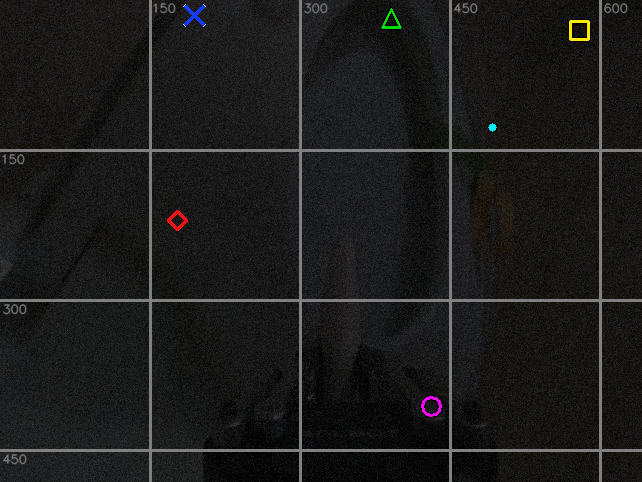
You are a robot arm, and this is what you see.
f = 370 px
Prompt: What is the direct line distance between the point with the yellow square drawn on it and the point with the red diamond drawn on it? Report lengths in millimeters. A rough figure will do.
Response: 1110

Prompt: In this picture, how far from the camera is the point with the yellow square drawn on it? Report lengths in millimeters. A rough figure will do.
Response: 936

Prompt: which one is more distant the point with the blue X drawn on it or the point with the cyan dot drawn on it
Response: point with the cyan dot drawn on it

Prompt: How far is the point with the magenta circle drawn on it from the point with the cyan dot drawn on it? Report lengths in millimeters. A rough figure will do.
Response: 1015

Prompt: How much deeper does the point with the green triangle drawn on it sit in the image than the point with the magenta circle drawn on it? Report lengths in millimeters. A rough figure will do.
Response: 296

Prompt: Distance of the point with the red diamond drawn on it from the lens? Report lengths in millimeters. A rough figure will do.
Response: 241

